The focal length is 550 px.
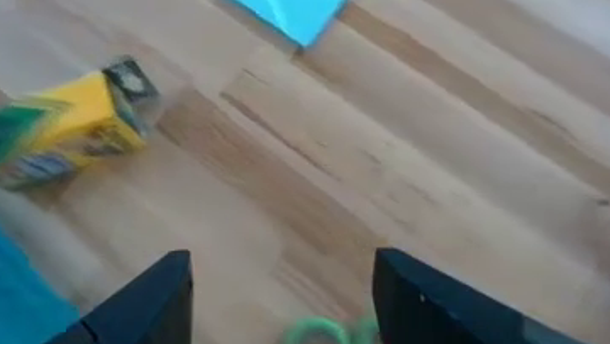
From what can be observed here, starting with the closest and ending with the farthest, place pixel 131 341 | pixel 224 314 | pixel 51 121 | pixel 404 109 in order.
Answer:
pixel 131 341, pixel 51 121, pixel 224 314, pixel 404 109

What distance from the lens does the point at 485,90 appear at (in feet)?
1.208

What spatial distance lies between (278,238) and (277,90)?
9.8 centimetres

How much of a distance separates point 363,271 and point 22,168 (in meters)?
0.213

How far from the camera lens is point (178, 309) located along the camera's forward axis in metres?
0.086

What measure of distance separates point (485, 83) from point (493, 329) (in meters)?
0.318

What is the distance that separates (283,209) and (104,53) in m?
0.168

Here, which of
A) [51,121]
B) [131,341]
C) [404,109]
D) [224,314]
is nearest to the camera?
[131,341]

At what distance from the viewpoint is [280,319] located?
1.092 feet

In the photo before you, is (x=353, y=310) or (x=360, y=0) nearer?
(x=353, y=310)

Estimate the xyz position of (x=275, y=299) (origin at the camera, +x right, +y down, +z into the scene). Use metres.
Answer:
(-0.019, 0.078, 0.336)

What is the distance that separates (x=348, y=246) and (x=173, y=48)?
17.8cm

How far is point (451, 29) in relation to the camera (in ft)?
1.239

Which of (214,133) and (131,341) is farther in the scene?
(214,133)

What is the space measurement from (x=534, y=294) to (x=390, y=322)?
0.894 ft

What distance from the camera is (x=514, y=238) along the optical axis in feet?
1.139

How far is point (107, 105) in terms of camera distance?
28.8 cm

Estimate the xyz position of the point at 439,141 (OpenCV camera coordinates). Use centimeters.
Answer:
(8.4, -1.9, 36.0)

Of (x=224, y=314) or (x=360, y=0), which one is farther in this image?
(x=360, y=0)

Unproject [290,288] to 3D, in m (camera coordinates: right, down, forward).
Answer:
(-0.010, 0.072, 0.337)

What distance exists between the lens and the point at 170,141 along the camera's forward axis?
357 millimetres

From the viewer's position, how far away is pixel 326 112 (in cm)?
36.3

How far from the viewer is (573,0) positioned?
383 mm
